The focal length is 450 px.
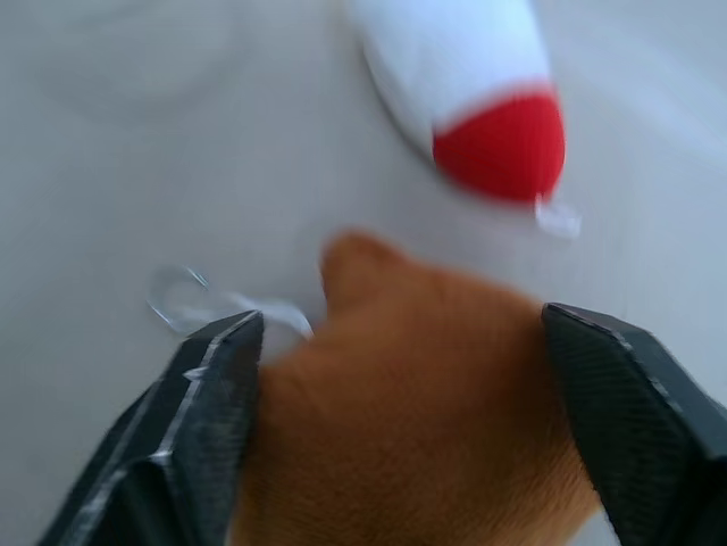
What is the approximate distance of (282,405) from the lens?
86mm

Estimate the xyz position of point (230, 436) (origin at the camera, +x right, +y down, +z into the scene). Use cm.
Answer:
(-2.0, 2.6, 7.1)

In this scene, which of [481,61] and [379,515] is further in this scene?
[481,61]

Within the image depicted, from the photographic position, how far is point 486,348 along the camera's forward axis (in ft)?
0.308

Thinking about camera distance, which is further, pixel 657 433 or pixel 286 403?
pixel 286 403

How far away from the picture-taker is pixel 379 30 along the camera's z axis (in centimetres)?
17.2

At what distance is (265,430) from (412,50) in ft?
0.474

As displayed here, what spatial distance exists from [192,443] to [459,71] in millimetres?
151

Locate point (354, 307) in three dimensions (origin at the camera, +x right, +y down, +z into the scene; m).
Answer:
(0.000, 0.008, 0.107)

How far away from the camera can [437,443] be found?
0.084 m

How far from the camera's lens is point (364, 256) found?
0.399 feet

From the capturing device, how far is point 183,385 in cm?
6.6

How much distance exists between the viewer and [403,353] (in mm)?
91

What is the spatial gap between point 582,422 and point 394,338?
0.038 meters

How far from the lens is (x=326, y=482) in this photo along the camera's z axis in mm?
79

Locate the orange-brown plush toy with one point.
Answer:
(432, 387)

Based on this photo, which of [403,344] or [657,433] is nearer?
[657,433]
